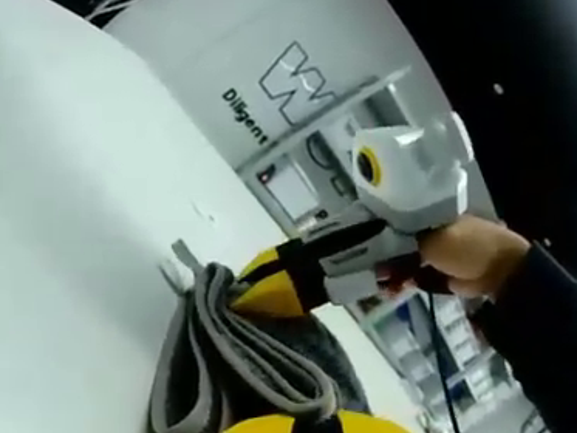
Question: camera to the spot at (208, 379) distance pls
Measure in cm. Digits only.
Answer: 13.7

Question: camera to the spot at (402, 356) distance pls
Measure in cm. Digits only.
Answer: 298.9

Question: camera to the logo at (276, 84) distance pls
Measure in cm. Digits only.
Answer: 254.2

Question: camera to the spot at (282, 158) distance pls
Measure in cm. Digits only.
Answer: 245.3

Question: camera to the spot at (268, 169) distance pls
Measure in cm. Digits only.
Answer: 245.4

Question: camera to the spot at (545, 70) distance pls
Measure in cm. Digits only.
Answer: 162.3

